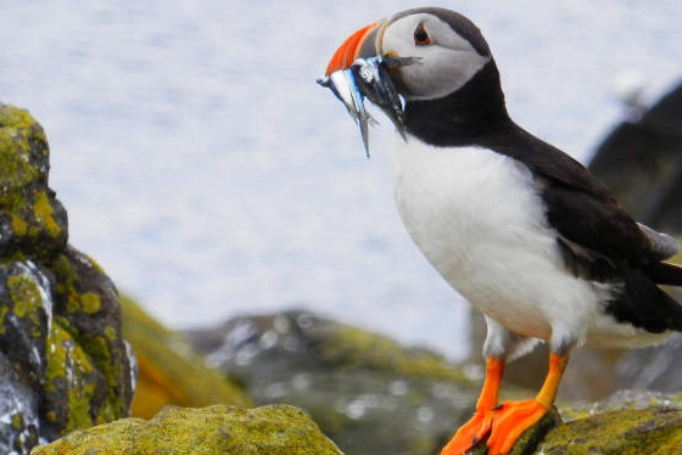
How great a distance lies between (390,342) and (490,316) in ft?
50.0

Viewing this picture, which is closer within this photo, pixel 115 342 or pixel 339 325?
pixel 115 342

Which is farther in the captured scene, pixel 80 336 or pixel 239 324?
pixel 239 324

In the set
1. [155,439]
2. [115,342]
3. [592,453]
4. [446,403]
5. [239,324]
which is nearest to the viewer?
[155,439]

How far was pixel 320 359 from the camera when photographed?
80.7 feet

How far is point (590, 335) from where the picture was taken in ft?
34.9

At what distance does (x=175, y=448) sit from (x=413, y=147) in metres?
2.88

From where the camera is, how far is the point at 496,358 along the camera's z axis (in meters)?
10.7

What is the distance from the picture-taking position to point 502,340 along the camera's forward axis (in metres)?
10.7

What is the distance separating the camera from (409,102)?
10065 millimetres

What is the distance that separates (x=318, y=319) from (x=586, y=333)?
51.7 feet

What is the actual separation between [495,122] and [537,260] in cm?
62

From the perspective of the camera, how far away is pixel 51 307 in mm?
10221

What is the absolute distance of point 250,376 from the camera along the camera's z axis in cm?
2403

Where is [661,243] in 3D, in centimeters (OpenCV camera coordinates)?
(121, 6, 1054)

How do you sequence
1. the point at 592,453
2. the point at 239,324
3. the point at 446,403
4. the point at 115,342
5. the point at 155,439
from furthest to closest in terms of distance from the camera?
the point at 239,324 → the point at 446,403 → the point at 115,342 → the point at 592,453 → the point at 155,439

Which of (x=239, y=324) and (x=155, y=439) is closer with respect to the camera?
(x=155, y=439)

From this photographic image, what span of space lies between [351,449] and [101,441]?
13.7 meters

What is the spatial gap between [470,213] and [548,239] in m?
0.30

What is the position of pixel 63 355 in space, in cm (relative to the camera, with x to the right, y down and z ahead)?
(-100, 47, 1011)

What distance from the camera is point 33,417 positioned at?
32.3 ft

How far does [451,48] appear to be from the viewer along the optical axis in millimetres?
9949

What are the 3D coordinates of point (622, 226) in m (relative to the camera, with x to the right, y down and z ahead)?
(1.01, 0.00, 10.01)
